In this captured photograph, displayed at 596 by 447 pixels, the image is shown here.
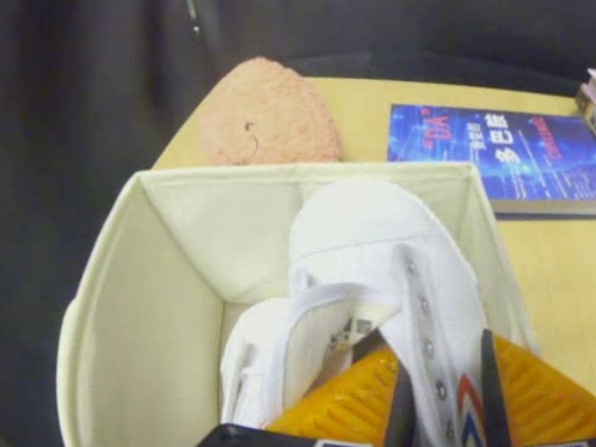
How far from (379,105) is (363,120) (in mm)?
45

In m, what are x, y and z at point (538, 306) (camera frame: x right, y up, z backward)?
(0.206, -0.092, -0.296)

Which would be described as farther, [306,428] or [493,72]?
[493,72]

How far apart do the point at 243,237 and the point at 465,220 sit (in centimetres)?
14.3

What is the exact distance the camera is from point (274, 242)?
26.4 cm

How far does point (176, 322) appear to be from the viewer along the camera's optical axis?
26.1cm

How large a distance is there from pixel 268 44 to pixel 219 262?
22.12 inches

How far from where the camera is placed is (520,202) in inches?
13.32

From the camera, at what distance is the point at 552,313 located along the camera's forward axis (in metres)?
0.288

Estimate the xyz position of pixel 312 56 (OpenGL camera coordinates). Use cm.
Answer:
(0.4, 35.1, -68.3)

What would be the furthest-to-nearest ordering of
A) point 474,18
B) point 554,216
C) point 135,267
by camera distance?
point 474,18
point 554,216
point 135,267

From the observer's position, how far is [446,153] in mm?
388

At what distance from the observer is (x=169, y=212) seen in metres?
0.252

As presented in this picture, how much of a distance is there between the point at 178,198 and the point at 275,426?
7.11 inches

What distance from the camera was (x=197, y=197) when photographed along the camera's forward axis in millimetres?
240

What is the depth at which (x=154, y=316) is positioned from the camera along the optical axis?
23.7 cm

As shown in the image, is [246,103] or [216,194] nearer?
[216,194]

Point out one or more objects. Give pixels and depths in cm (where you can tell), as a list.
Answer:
- pink plush toy [266, 114]: 38.3 cm
- blue book [508, 157]: 37.0 cm
- storage box [137, 322]
